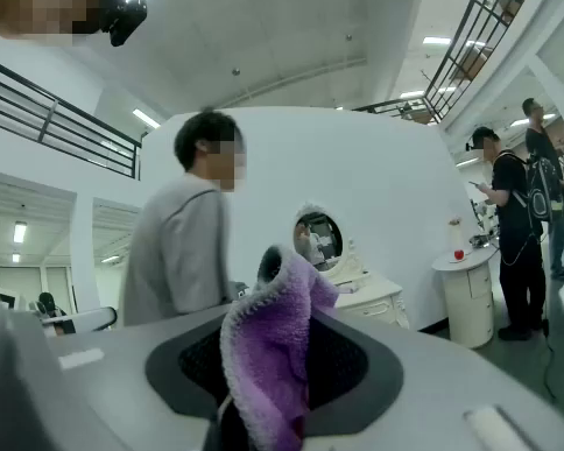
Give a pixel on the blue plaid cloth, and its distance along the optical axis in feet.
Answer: I can't spot any blue plaid cloth.
Distance of the surface at (269,275) from the lens?
Answer: Around 0.4 feet.
How far off is the surface at (248,219) from whoever took this picture?
Answer: About 6.1 feet from the camera.
